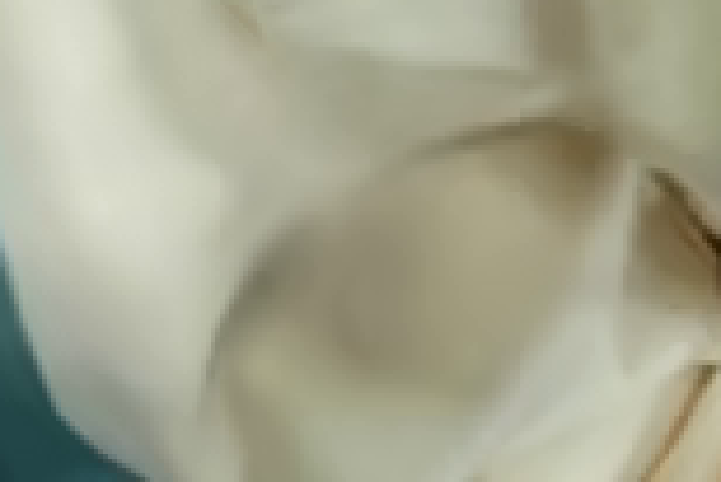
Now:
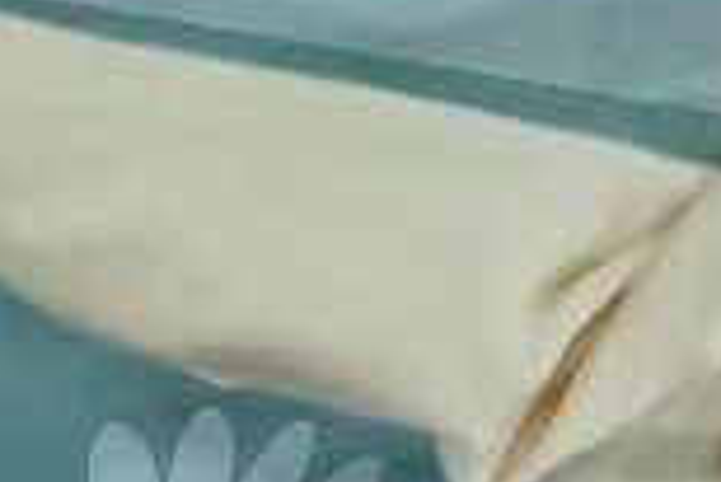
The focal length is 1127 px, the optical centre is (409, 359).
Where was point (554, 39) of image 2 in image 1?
out of view
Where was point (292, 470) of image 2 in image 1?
out of view
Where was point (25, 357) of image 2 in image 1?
out of view
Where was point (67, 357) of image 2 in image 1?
out of view
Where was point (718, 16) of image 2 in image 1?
out of view
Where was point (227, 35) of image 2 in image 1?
out of view
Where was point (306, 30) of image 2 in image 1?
out of view
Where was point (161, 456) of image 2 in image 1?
out of view
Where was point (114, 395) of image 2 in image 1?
out of view
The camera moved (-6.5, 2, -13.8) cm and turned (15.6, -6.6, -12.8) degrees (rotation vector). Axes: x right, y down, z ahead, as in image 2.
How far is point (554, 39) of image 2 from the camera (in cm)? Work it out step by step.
In image 1: out of view, so can't triangulate
Depth by eye ≈ 24.2 cm
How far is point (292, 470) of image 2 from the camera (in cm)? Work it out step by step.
In image 1: out of view, so can't triangulate
Depth by eye ≈ 23.9 cm
